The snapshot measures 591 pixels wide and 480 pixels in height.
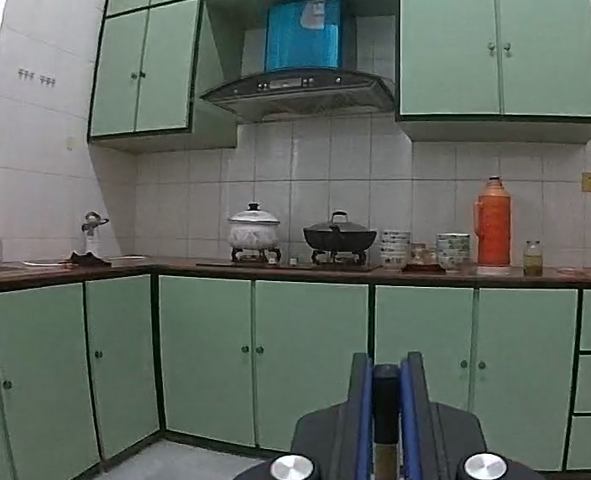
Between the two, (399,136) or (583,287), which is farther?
(399,136)

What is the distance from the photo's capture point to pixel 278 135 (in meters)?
2.484

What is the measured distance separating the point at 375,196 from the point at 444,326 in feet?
2.643

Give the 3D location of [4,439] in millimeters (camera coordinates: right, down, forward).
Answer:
(-910, 590, 1303)

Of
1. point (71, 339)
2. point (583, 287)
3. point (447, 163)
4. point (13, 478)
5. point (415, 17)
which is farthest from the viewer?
point (447, 163)

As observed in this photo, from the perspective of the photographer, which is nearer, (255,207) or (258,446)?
(258,446)

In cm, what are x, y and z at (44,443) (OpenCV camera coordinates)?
(-85.2, 65.6, 146.4)

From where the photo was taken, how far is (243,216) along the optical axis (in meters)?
2.183

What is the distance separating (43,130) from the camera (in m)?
2.121

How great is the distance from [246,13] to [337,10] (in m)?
0.498

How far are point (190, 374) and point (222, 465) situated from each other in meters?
0.395

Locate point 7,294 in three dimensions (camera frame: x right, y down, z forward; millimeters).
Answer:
(-878, 161, 1379)

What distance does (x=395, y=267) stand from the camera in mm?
1852

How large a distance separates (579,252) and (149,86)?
2064 mm

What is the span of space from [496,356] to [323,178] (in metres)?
1.171

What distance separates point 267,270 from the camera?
193.3 centimetres

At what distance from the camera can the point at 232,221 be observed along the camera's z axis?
7.200ft

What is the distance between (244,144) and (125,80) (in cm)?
68.5

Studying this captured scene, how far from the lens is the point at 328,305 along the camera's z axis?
1840 millimetres

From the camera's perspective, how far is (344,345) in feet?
5.978

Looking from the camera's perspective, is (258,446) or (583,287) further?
(258,446)

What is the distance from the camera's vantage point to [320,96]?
6.777ft

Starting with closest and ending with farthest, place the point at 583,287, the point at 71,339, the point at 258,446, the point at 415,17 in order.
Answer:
1. the point at 583,287
2. the point at 71,339
3. the point at 415,17
4. the point at 258,446
